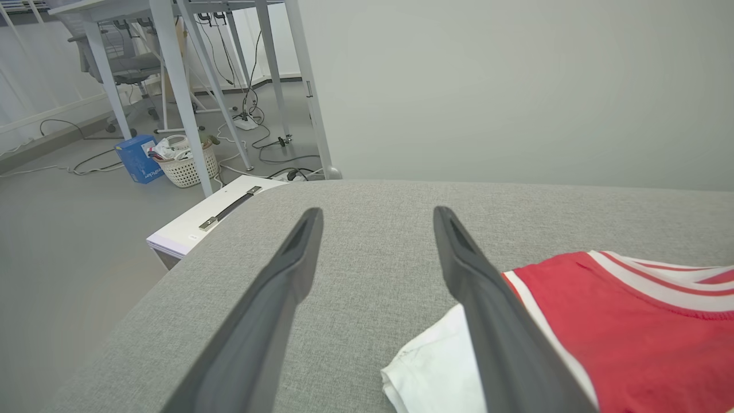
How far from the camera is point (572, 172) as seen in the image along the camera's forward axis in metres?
0.537

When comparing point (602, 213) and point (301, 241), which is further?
point (602, 213)

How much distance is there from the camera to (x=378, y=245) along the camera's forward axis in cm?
28.9

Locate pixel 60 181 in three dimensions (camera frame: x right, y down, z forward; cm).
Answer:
(-183.3, -9.6, 157.9)

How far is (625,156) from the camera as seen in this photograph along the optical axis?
489 mm

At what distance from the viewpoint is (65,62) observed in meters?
1.981

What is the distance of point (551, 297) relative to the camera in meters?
0.204

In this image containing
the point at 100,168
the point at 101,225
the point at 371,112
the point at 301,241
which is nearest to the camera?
the point at 301,241

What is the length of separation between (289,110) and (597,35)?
6.431 ft

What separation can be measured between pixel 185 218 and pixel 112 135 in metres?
2.156

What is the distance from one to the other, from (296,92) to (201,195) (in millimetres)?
1673

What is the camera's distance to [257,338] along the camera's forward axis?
62mm

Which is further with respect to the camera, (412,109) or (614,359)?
(412,109)

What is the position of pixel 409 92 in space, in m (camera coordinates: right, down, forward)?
(0.083, -0.205, 0.544)

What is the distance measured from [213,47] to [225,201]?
7.566 ft

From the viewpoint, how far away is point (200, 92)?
8.791 ft

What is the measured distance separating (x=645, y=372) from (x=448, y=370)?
0.113 meters

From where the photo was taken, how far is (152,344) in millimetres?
232

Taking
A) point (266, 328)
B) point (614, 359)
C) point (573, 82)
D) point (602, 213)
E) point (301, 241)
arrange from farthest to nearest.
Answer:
point (573, 82) > point (602, 213) > point (614, 359) > point (301, 241) > point (266, 328)

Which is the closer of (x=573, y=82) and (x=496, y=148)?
(x=573, y=82)

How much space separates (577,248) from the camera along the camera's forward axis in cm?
25.0

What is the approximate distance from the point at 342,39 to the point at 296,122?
1.409 meters

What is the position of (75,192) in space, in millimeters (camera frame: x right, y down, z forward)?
(-1551, -27, 1416)
